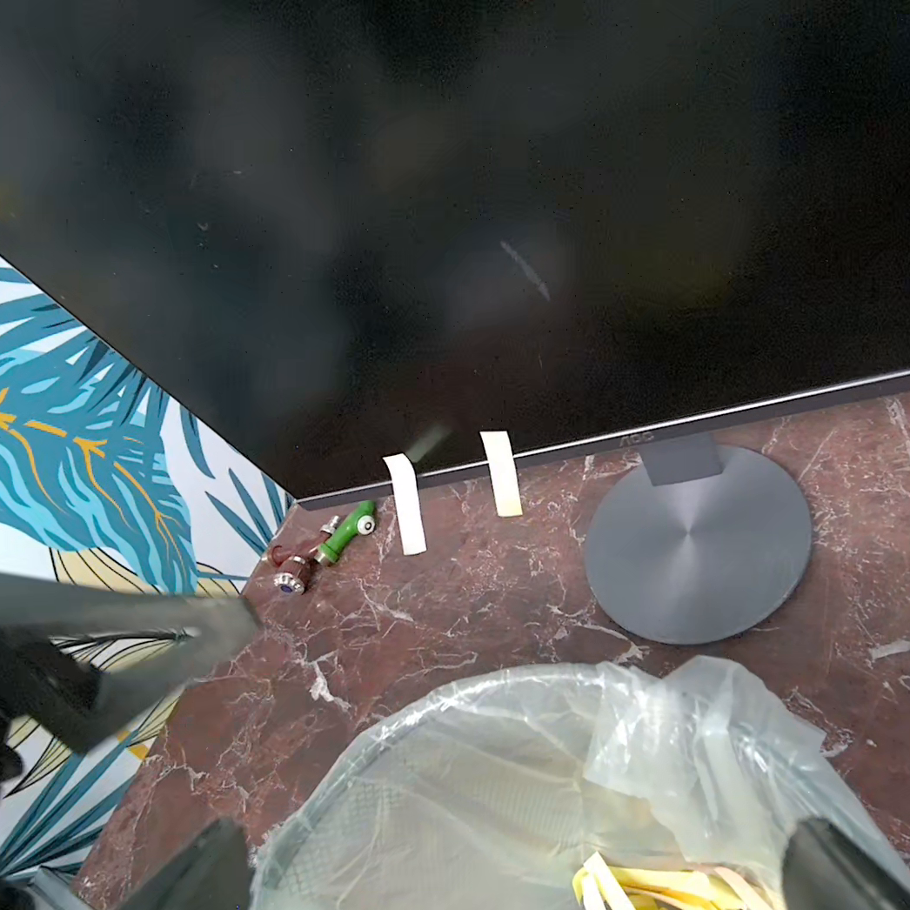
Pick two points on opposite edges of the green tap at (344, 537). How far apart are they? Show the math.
Actual size ≈ 9.1 cm
Edge pixels: (320, 561), (374, 509)
Apparent size = √((374 - 320)² + (561 - 509)²) = 75 px
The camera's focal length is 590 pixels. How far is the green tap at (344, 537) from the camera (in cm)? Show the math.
Distance from the camera = focal length · actual size / apparent size = 590 · 9.1 / 75 = 71.6 cm
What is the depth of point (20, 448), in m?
0.642
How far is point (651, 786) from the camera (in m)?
0.193
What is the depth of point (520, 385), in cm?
37.0
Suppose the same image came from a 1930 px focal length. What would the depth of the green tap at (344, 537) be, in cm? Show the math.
Distance from the camera = focal length · actual size / apparent size = 1930 · 9.1 / 75 = 234.2 cm
